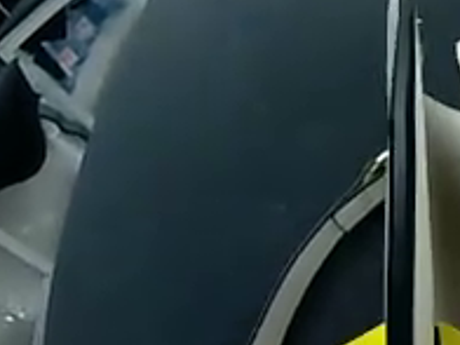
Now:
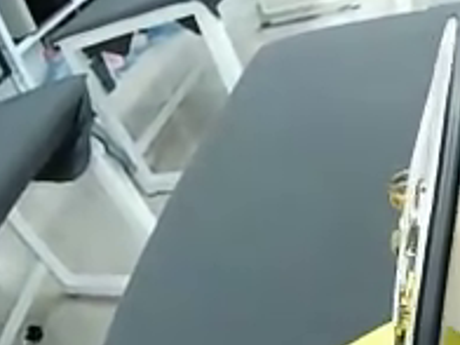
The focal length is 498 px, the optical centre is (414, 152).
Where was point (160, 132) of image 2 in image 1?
hidden
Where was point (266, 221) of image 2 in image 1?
[198, 93]
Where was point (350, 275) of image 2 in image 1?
[309, 109]
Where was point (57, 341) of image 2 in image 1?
out of view
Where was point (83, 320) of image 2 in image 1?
hidden
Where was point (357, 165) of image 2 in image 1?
out of view
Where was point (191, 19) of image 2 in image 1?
out of view
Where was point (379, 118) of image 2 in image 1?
out of view
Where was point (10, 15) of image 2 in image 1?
out of view
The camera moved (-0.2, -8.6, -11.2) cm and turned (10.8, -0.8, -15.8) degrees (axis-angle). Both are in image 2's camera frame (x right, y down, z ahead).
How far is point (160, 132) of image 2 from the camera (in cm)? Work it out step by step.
In image 1: hidden, so can't triangulate
Depth ≈ 222.2 cm
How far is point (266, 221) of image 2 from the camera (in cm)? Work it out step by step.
In image 1: (198, 93)
Lens distortion: too large to triangulate
Depth ≈ 45.7 cm
